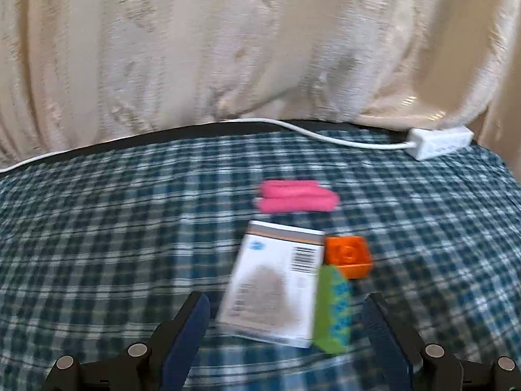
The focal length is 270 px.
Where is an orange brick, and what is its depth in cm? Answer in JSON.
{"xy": [348, 256], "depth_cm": 21.5}
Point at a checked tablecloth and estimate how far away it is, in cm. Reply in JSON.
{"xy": [65, 234], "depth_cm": 23.0}
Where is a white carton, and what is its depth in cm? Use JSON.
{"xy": [273, 287], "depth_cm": 18.9}
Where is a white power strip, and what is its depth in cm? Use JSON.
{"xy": [441, 142], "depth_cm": 38.3}
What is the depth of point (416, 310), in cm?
20.0
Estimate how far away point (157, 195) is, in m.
0.282
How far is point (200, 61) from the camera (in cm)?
32.4
